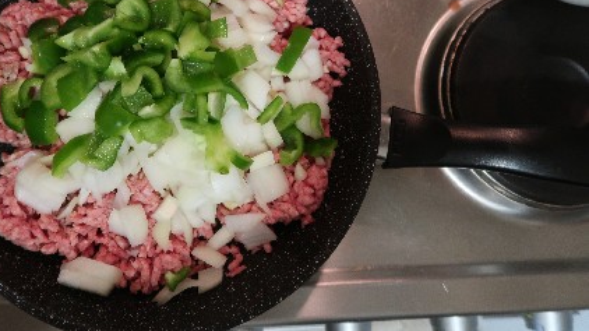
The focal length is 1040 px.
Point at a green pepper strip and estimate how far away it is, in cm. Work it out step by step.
Pixel: (217, 147)
Edge pixels: (187, 118), (243, 169)
Size in the image = √((243 − 187)² + (169 − 118)²) = 76 px
Real size ≈ 4.2 cm
Depth = focal length × real size ÷ size in the image = 1040 × 4.2 ÷ 76 = 57.5 cm
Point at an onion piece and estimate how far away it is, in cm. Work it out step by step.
Pixel: (90, 275)
Edge pixels: (59, 271), (120, 280)
Size in the image = √((120 − 59)² + (280 − 271)²) = 62 px
Real size ≈ 3.4 cm
Depth = focal length × real size ÷ size in the image = 1040 × 3.4 ÷ 62 = 57.0 cm
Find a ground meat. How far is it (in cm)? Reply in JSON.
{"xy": [99, 208], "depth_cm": 58.4}
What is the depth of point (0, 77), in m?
0.594
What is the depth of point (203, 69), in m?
0.562
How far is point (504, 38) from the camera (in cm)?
65.9
